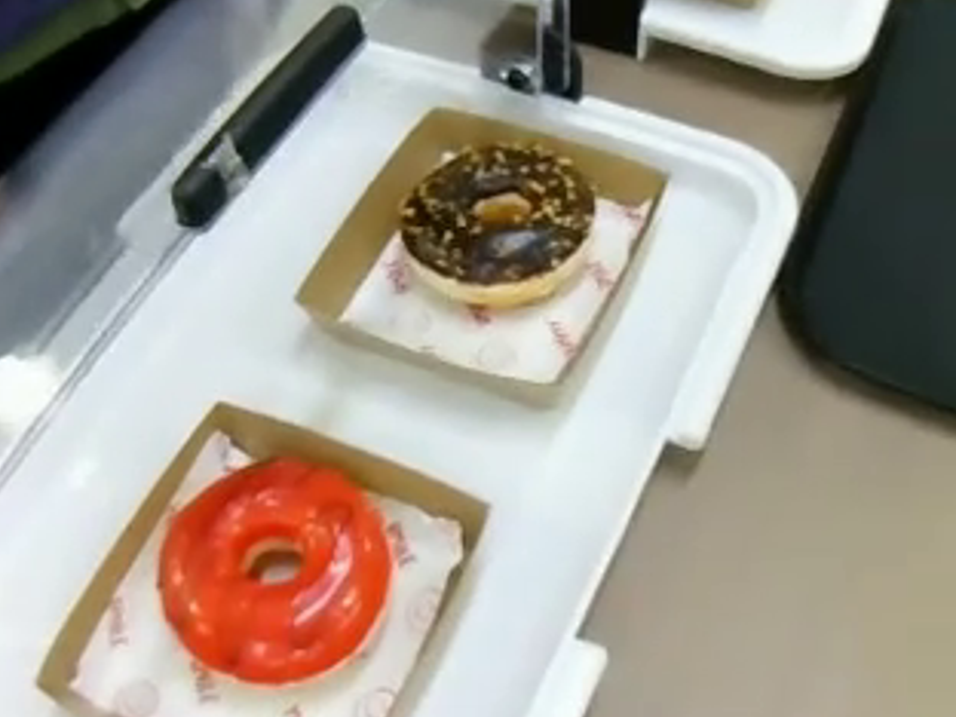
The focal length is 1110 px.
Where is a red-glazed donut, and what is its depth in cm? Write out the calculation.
Location: (258, 632)
Edges: (160, 572), (390, 572)
Span in the image = 390 - 160 = 230 px
Actual span ~ 8.9 cm
Distance = focal length * actual span / span in the image = 1110 * 8.9 / 230 = 43.0 cm
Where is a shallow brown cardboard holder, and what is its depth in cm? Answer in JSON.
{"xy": [620, 179], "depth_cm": 54.3}
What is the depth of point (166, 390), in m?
0.500
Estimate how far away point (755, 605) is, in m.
0.442
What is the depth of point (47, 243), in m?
0.304
